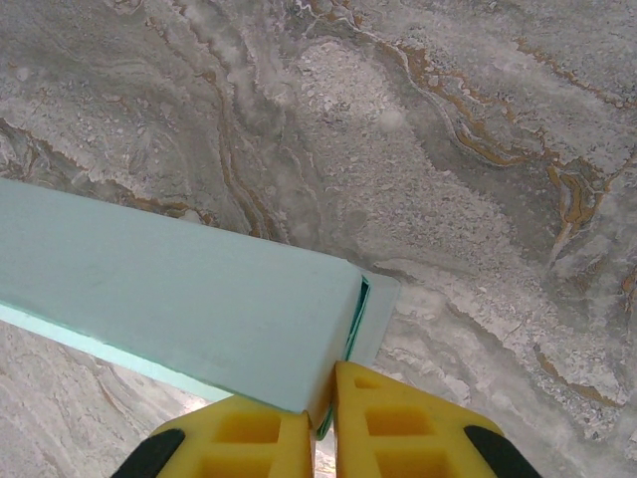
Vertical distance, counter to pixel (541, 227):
0 cm
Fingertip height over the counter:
10 cm
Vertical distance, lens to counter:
20 cm
